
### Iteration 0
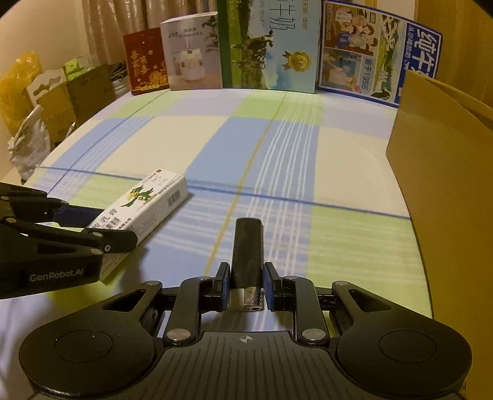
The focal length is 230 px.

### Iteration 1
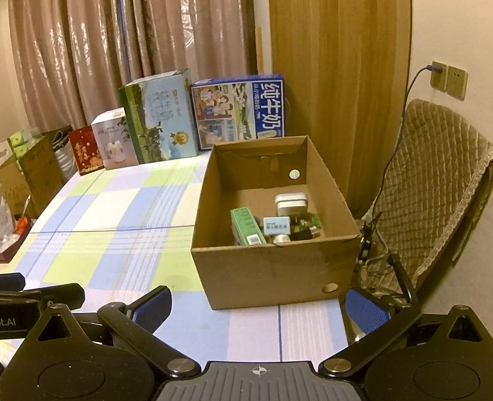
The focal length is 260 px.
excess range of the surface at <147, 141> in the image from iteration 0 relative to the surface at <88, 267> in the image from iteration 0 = 22 cm
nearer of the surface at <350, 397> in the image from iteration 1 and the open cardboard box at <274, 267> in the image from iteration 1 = the surface at <350, 397> in the image from iteration 1
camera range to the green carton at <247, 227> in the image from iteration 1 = 41 cm
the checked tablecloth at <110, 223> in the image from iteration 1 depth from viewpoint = 60 cm
